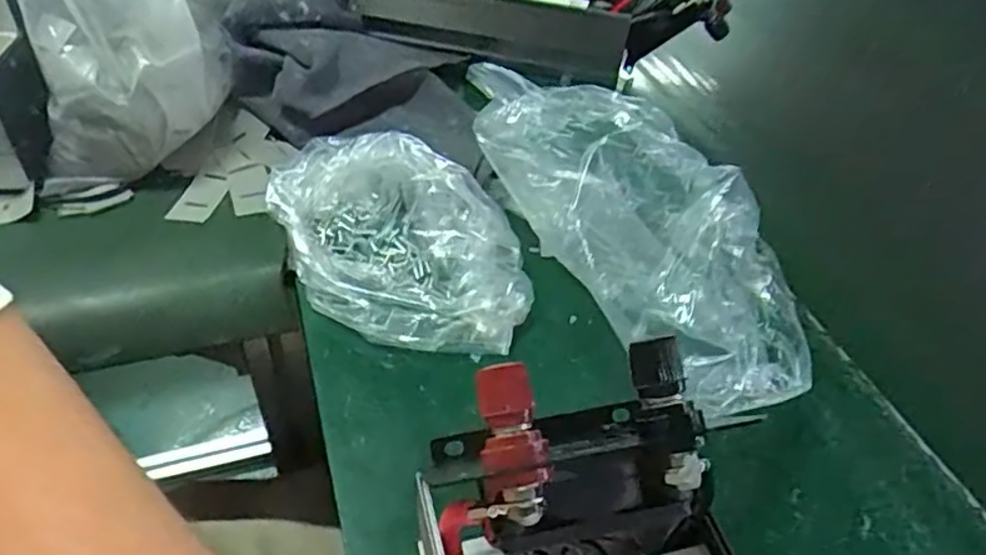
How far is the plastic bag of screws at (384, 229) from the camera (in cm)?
40.9
